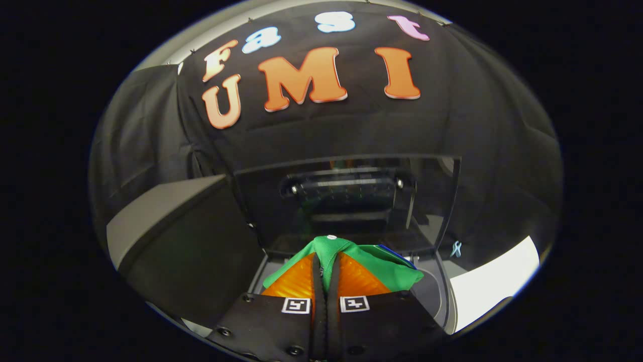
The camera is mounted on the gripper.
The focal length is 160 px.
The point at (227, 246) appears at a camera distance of 26.7 cm.
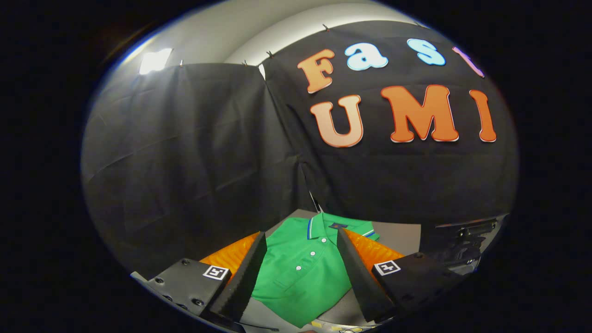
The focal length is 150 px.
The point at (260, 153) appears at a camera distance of 102.6 cm.
